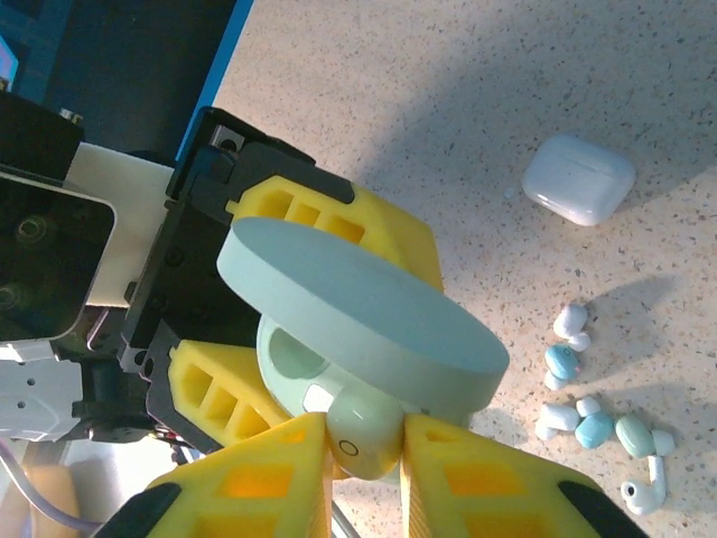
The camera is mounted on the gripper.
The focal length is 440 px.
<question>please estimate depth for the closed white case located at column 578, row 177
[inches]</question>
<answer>around 10.1 in</answer>
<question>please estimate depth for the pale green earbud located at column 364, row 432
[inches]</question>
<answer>around 3.1 in</answer>
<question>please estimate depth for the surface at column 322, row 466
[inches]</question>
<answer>around 2.7 in</answer>
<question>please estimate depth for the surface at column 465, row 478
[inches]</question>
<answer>around 2.7 in</answer>
